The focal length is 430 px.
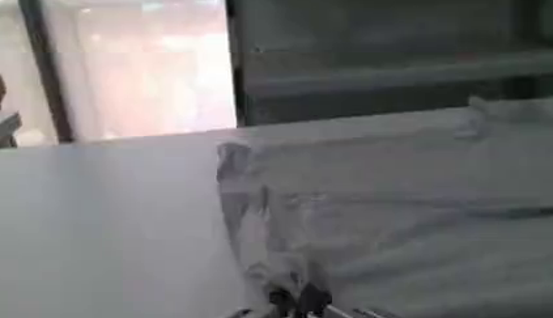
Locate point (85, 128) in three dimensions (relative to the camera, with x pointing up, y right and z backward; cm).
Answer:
(11.7, -75.4, -170.0)

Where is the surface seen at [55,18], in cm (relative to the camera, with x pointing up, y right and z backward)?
(49.5, -78.7, -155.4)

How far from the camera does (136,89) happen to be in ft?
5.41

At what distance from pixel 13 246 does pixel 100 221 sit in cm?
6.2

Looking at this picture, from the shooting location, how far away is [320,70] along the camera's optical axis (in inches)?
44.91

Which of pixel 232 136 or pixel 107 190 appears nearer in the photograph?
pixel 107 190

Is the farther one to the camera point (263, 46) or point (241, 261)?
point (263, 46)

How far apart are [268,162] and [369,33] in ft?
3.69

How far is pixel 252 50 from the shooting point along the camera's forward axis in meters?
1.41

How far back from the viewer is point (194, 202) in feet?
1.19

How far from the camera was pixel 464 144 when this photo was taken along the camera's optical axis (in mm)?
424

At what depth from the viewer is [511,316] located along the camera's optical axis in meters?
0.22

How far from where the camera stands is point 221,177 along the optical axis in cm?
39.8

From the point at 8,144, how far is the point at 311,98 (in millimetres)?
965

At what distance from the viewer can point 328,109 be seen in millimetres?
1473

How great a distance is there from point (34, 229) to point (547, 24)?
57.82 inches

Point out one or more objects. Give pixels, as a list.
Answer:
- grey cloth (439, 228)
